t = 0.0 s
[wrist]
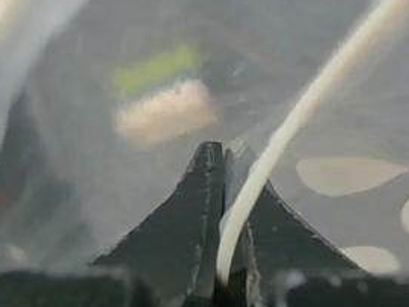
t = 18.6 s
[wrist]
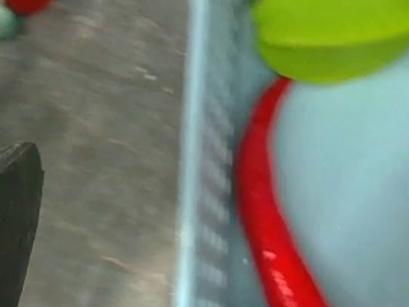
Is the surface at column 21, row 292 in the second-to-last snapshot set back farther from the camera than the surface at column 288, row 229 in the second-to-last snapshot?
no
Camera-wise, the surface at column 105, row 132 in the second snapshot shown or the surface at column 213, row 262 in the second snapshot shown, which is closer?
surface at column 213, row 262 in the second snapshot shown
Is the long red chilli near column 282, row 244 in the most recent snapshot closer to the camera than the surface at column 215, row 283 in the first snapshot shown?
no
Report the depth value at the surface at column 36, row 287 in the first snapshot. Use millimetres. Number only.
35
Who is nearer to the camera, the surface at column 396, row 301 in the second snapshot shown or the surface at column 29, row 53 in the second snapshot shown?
surface at column 396, row 301 in the second snapshot shown
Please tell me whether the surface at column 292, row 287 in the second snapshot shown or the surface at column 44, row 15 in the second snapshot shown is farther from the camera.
surface at column 44, row 15 in the second snapshot shown
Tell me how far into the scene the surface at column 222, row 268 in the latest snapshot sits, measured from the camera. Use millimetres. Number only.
312
